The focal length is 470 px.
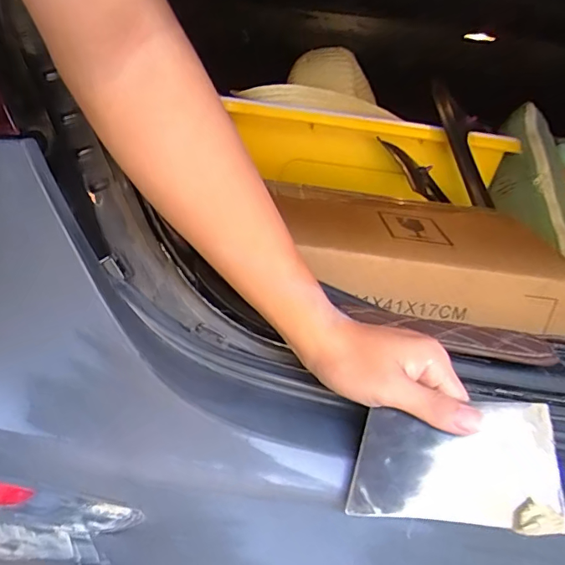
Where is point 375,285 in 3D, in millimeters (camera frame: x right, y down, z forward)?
(104, 3, 542)

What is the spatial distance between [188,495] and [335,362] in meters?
0.138

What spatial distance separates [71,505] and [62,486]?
0.020 metres

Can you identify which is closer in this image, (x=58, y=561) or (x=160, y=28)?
(x=160, y=28)

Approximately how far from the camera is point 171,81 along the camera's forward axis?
0.286 metres

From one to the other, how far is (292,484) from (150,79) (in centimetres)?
28.0

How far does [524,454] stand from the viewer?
0.306 metres

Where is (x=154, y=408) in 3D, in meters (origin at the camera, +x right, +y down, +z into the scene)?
(-0.093, 0.091, 0.331)

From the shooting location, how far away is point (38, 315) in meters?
0.336

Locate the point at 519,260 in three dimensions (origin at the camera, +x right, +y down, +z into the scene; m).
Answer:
(0.292, -0.026, 0.607)

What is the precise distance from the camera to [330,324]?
34.2cm

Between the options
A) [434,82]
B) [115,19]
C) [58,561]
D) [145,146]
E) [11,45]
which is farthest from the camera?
[434,82]

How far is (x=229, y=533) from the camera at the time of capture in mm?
322

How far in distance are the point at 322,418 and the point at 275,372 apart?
56 millimetres

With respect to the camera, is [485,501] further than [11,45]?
No

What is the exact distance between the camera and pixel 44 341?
33.5cm

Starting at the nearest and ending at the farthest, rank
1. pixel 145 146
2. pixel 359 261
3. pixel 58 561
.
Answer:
1. pixel 145 146
2. pixel 58 561
3. pixel 359 261

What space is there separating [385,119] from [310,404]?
2.046 ft

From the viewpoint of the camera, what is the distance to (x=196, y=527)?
32.2 cm

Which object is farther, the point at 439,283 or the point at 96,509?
the point at 439,283

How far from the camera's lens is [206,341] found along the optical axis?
15.51 inches

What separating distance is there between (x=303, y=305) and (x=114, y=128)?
0.567 feet

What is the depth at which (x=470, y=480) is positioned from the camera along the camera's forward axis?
0.306 metres
